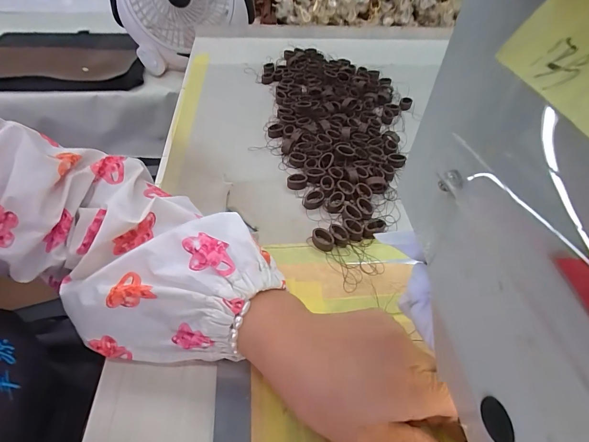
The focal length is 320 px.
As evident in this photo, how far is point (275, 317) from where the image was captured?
0.195 m

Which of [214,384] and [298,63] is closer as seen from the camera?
[214,384]

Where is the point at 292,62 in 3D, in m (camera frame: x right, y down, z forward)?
(-0.003, -0.246, 0.500)

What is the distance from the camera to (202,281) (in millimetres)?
191

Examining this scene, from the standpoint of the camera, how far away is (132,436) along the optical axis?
0.634ft

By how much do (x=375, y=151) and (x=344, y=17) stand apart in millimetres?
733

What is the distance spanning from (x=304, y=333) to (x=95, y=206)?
0.163 meters

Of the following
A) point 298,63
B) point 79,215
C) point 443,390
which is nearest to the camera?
point 443,390

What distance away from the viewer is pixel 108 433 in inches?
7.62

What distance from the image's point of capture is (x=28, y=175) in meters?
0.187

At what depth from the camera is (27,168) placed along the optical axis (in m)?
0.187

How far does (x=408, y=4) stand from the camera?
818mm

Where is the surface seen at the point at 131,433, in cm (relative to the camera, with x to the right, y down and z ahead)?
(-9.8, 12.8, 19.4)

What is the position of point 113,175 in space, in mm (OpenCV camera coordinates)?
(-132, -33, 234)

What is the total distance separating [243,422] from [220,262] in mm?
98

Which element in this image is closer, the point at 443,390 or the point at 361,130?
the point at 443,390

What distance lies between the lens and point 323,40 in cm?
61.0

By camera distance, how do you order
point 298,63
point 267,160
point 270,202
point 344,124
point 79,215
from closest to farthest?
point 79,215
point 270,202
point 267,160
point 344,124
point 298,63

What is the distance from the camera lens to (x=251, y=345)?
18.6 centimetres

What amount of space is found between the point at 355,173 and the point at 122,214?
221mm

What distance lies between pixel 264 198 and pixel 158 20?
53.3 cm

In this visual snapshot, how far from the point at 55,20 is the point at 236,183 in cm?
124.9

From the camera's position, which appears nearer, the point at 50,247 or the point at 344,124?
the point at 50,247
